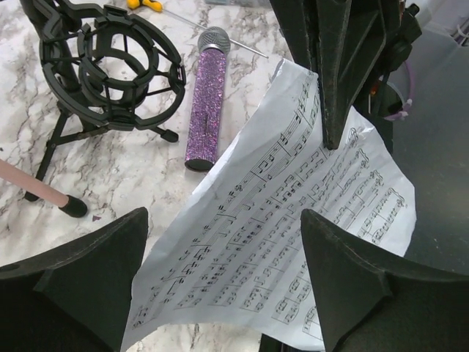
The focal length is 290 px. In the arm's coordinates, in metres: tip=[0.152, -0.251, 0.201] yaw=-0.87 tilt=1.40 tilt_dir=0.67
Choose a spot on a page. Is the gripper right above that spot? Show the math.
Page: at (286, 177)
Where the gripper would land: (223, 215)
Offset right in the image ≈ 0.034 m
Offset up in the image ≈ 0.025 m
Image right, in the arm's axes = (cos(yaw), sin(yaw)) = (cos(-0.87), sin(-0.87)) = (0.645, -0.764)
Image up, in the arm's axes = (-sin(yaw), cos(yaw)) = (0.764, 0.645)
Move = offset right × image right + offset up × image up = 0.034 × (0.645, -0.764) + 0.025 × (0.764, 0.645) = (0.041, -0.010) m
Goal = tip + move = (0.152, -0.251) + (0.041, -0.010) = (0.193, -0.261) m
Length of the move = √(0.041² + (-0.010)²) = 0.042 m
Lined up (within 0.02 m)? 0.042 ≥ 0.02, so no
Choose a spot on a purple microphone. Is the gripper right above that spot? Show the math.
Purple microphone: at (214, 40)
Where the gripper would land: (223, 215)
Offset right in the image ≈ -0.007 m
Offset up in the image ≈ 0.332 m
Image right, in the arm's axes = (cos(yaw), sin(yaw)) = (cos(-0.87), sin(-0.87)) = (0.645, -0.764)
Image up, in the arm's axes = (-sin(yaw), cos(yaw)) = (0.764, 0.645)
Move = offset right × image right + offset up × image up = -0.007 × (0.645, -0.764) + 0.332 × (0.764, 0.645) = (0.249, 0.219) m
Goal = tip + move = (0.152, -0.251) + (0.249, 0.219) = (0.401, -0.032) m
Length of the move = √(0.249² + 0.219²) = 0.332 m
Lined up (within 0.02 m)? 0.332 ≥ 0.02, so no
